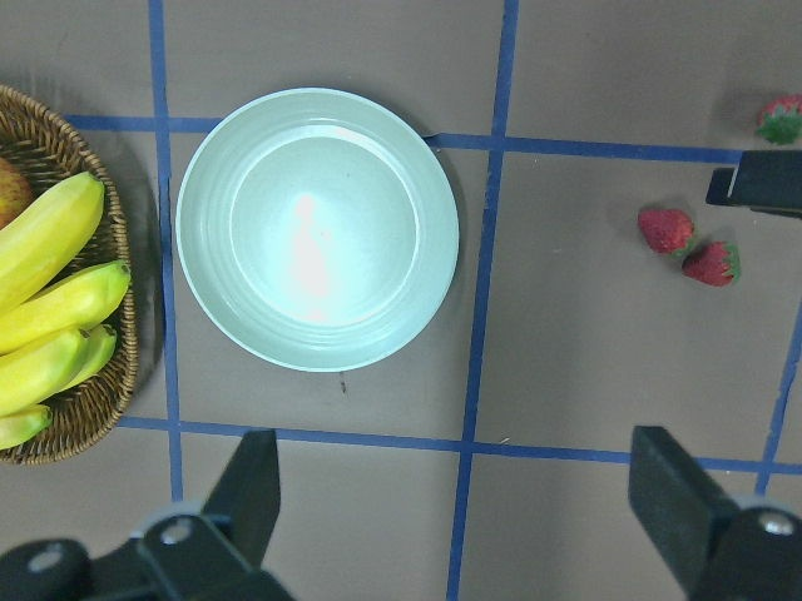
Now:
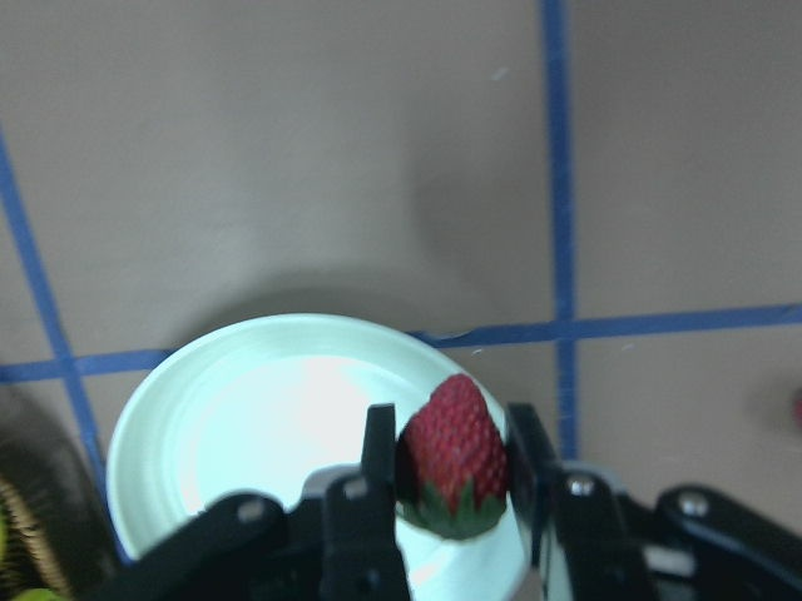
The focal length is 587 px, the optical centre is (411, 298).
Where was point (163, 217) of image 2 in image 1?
[249, 26]
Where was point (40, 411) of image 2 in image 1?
[135, 154]
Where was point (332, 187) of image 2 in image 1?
[360, 22]
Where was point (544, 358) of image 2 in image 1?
[479, 162]
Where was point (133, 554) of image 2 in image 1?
[184, 254]
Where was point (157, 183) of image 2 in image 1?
[250, 3]
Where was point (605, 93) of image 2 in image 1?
out of view
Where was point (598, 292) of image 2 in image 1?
[519, 119]
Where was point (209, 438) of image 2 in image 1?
[250, 185]
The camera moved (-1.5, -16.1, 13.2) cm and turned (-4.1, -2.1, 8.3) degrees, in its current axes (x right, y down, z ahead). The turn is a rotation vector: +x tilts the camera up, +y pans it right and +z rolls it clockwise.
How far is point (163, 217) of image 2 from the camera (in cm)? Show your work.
In image 1: (249, 26)
Lens distortion: small
With the camera's turn undone = (249, 26) rotated by (4.1, 2.1, -8.3) degrees = (225, 2)
Parallax in y = 2 − 217 = -215 px
Pixels from centre = 2 − 298 = -296 px
Depth = (focal length × move down − pixels from centre × move ahead) ÷ parallax = (587 × (-16.1) − (-296) × 13.2) ÷ (-215) = (-9450.7 − (-3907.2)) ÷ (-215) = -5543.5 ÷ (-215) = 25.8 cm
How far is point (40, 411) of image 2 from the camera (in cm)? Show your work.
In image 1: (135, 154)
Lens distortion: small
With the camera's turn undone = (135, 154) rotated by (4.1, 2.1, -8.3) degrees = (135, 152)
Parallax in y = 152 − 411 = -259 px
Pixels from centre = 152 − 298 = -146 px
Depth = (focal length × move down − pixels from centre × move ahead) ÷ parallax = (587 × (-16.1) − (-146) × 13.2) ÷ (-259) = (-9450.7 − (-1927.2)) ÷ (-259) = -7523.5 ÷ (-259) = 29.0 cm
